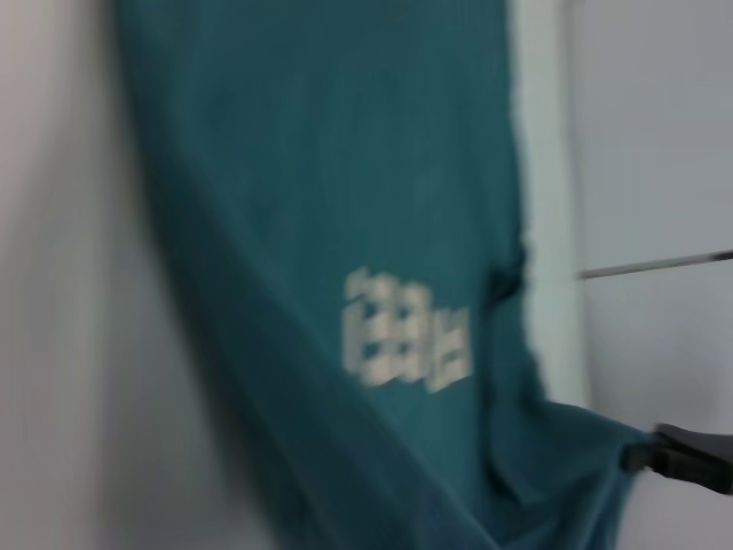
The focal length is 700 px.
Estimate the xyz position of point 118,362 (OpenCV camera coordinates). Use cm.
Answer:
(-7.3, 2.5, 21.3)

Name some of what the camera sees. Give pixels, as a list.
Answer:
- shirt (345,229)

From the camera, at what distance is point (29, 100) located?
0.653ft

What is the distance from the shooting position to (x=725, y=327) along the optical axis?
81.3 centimetres

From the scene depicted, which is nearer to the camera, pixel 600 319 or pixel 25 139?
pixel 25 139

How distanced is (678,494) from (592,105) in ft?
1.617

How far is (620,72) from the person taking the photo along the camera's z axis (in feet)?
2.985

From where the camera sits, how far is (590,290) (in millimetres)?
892

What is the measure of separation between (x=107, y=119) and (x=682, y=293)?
0.776 metres

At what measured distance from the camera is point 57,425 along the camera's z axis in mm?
191

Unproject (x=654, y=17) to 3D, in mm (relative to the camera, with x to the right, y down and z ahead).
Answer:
(376, -334, 897)

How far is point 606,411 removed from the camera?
34.12 inches

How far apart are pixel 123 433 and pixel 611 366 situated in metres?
0.765

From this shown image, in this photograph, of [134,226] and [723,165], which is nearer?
[134,226]

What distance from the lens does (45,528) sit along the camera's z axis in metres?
0.182

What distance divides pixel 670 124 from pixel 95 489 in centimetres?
85.2

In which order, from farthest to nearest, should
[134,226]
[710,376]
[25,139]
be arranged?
[710,376] → [134,226] → [25,139]

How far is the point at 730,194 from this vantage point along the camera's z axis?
82.8 cm
